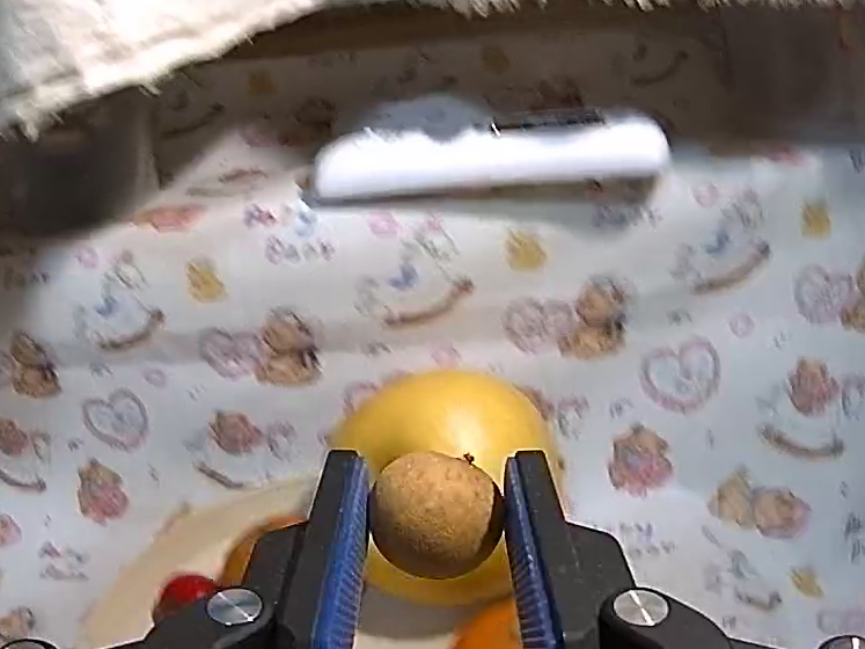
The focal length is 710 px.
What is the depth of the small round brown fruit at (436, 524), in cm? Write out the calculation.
Physical size ≈ 2.2 cm
Edge pixels: (436, 452), (436, 580)
Apparent size = 580 − 452 = 128 px
Distance = focal length × physical size ÷ apparent size = 710 × 2.2 ÷ 128 = 12.2 cm
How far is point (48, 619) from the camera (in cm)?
25.7
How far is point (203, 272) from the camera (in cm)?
28.6
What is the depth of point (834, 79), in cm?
27.2
